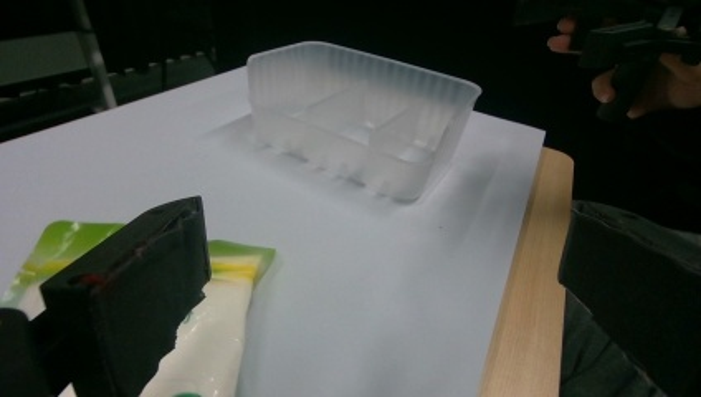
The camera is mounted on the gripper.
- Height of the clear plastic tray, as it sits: 86 millimeters
